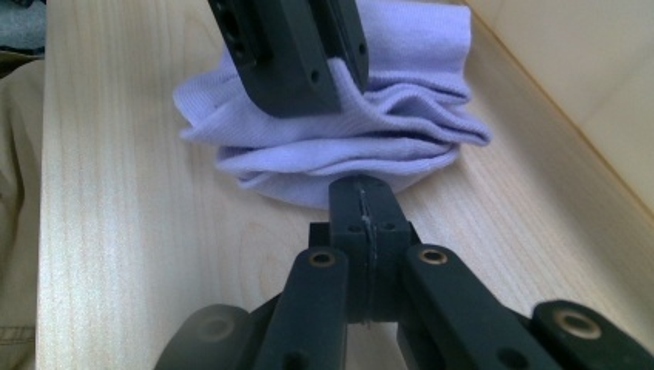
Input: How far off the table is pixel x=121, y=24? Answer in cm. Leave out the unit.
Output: 0.0
